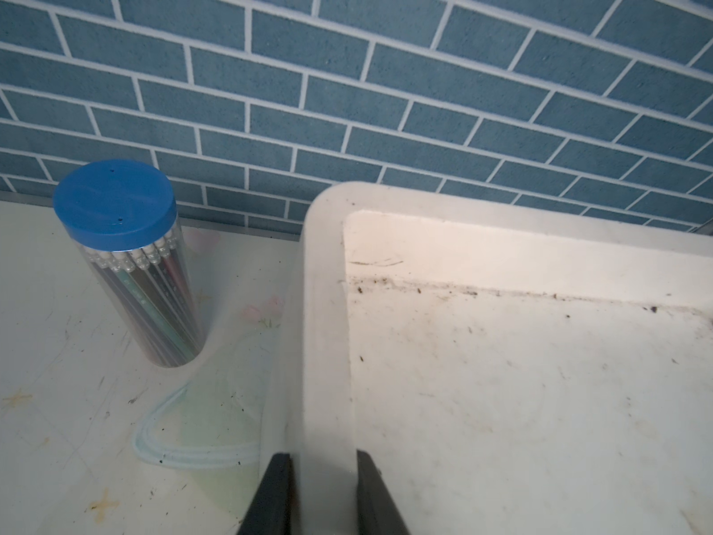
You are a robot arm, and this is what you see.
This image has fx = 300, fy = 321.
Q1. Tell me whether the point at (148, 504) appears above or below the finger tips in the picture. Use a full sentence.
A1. In the picture, the point at (148, 504) is below the finger tips.

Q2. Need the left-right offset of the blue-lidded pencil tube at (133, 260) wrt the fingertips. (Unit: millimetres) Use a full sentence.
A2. For the fingers to line up with the blue-lidded pencil tube at (133, 260), the hand should shift 122 mm to the left.

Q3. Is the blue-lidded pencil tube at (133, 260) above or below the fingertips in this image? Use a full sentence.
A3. The blue-lidded pencil tube at (133, 260) appears above the fingertips in the image.

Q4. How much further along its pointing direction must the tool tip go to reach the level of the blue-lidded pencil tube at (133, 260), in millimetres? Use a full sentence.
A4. The blue-lidded pencil tube at (133, 260) lies ahead of the gripper tips, along the gripper axis, by 121 mm.

